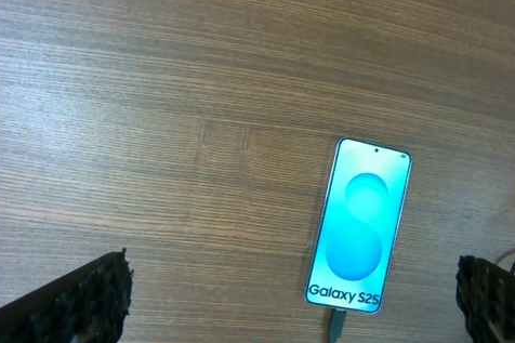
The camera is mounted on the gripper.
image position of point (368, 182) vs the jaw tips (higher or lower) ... higher
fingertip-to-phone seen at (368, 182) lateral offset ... 2.4 in right
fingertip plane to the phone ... 7.7 in
